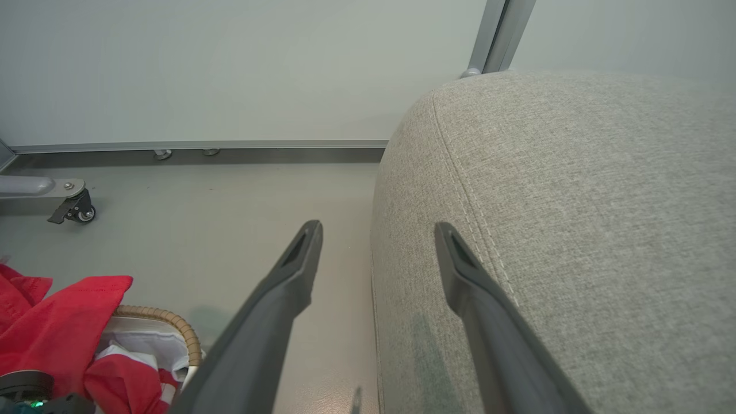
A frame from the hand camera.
Query: depth from camera for the point at (376,156)
Report lengths in centimetres. No need to be exact. Write numbers in words.
Result: seventy centimetres
Query: How far is the point at (405,249) beyond the point at (282,309) as seen from the camera, in centimetres? No need to be exact. Write numbers in words.
Result: thirteen centimetres
Query: Give me the depth of the point at (493,263). Report lengths in centimetres. No need to be exact. Write numbers in words.
Result: fourteen centimetres
Query: what is distance of the point at (273,77) to the camera
Report lengths in centimetres. No need to be exact. Write numbers in words.
Result: fifty centimetres
Query: How far does the point at (130,94) lie from the point of view of this shot, in centimetres? No need to be exact. Write numbers in words.
Result: fifty centimetres
Query: how far between the point at (376,156) and the point at (493,263)
Report lengths in centimetres. No need to be exact. Write numbers in words.
Result: fifty-eight centimetres
Query: Depth of the point at (437,22) from the viewer, in centimetres? No need to be exact. Write numbers in words.
Result: forty-six centimetres
